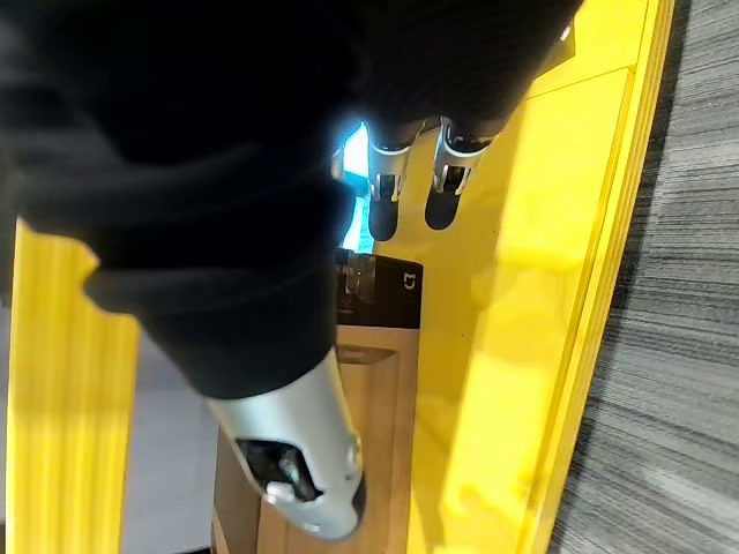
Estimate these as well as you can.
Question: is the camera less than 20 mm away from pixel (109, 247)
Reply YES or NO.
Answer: NO

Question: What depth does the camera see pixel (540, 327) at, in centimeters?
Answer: Close to 43.0 cm.

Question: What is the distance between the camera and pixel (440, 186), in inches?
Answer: 5.8 in.

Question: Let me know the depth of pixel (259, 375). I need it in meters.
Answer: 0.069 m.

